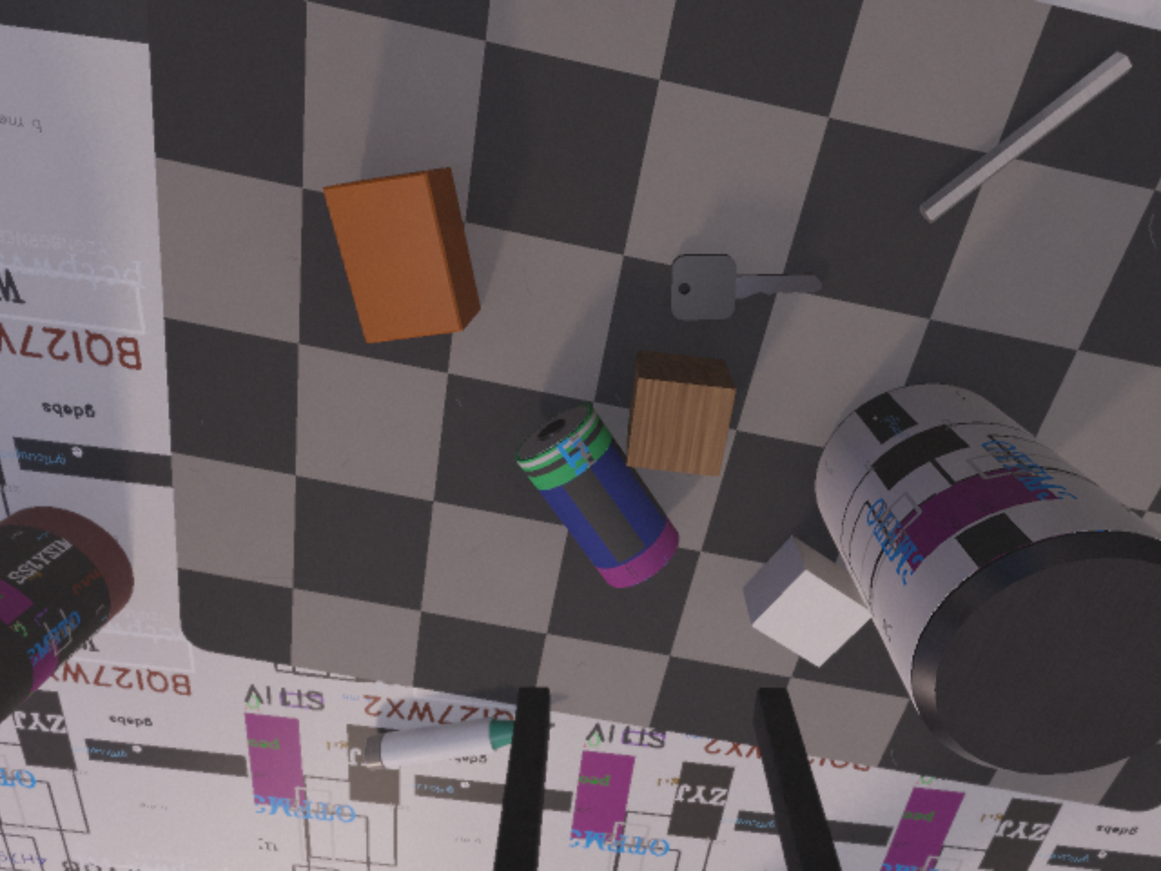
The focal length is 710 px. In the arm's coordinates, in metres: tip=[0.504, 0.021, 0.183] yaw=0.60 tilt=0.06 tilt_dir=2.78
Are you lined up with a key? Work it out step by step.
Key: pixel (724, 285)
Where the gripper would land: (643, 452)
Gap right in the image ≈ 0.026 m
Gap up in the image ≈ 0.050 m
Image right, in the arm's axes = (cos(yaw), sin(yaw)) = (cos(0.60), sin(0.60)) = (0.825, 0.565)
Image up, in the arm's axes = (-sin(yaw), cos(yaw)) = (-0.565, 0.825)
Move = gap right × image right + gap up × image up = 0.026 × (0.825, 0.565) + 0.050 × (-0.565, 0.825) = (-0.007, 0.056) m
Target = tip + move = (0.504, 0.021) + (-0.007, 0.056) = (0.497, 0.077) m
Distance to move = √((-0.007)² + 0.056²) = 0.056 m
Lined up (within 0.02 m)? 0.056 ≥ 0.02, so no
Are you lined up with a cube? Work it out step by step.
Cube: pixel (679, 412)
Where the gripper would land: (643, 452)
Gap right in the image ≈ 0.011 m
Gap up in the image ≈ 0.014 m
Image right, in the arm's axes = (cos(yaw), sin(yaw)) = (cos(0.60), sin(0.60)) = (0.825, 0.565)
Image up, in the arm's axes = (-sin(yaw), cos(yaw)) = (-0.565, 0.825)
Move = gap right × image right + gap up × image up = 0.011 × (0.825, 0.565) + 0.014 × (-0.565, 0.825) = (0.001, 0.018) m
Target = tip + move = (0.504, 0.021) + (0.001, 0.018) = (0.505, 0.039) m
Distance to move = √(0.001² + 0.018²) = 0.018 m
Lined up (within 0.02 m)? 0.018 < 0.02, so yes
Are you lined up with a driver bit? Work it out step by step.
Driver bit: pixel (1027, 137)
Where the gripper would land: (643, 452)
Gap right in the image ≈ 0.115 m
Gap up in the image ≈ 0.098 m
Image right, in the arm's axes = (cos(yaw), sin(yaw)) = (cos(0.60), sin(0.60)) = (0.825, 0.565)
Image up, in the arm's axes = (-sin(yaw), cos(yaw)) = (-0.565, 0.825)
Move = gap right × image right + gap up × image up = 0.115 × (0.825, 0.565) + 0.098 × (-0.565, 0.825) = (0.040, 0.146) m
Target = tip + move = (0.504, 0.021) + (0.040, 0.146) = (0.544, 0.167) m
Distance to move = √(0.040² + 0.146²) = 0.151 m
Lined up (within 0.02 m)? 0.151 ≥ 0.02, so no
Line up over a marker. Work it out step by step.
Marker: pixel (438, 743)
Where the gripper would land: (643, 452)
Gap right in the image ≈ -0.086 m
Gap up in the image ≈ -0.154 m
Image right, in the arm's axes = (cos(yaw), sin(yaw)) = (cos(0.60), sin(0.60)) = (0.825, 0.565)
Image up, in the arm's axes = (-sin(yaw), cos(yaw)) = (-0.565, 0.825)
Move = gap right × image right + gap up × image up = -0.086 × (0.825, 0.565) + (-0.154) × (-0.565, 0.825) = (0.016, -0.176) m
Target = tip + move = (0.504, 0.021) + (0.016, -0.176) = (0.520, -0.155) m
Distance to move = √(0.016² + (-0.176)²) = 0.177 m
Already lined up (within 0.02 m)? 0.177 ≥ 0.02, so no
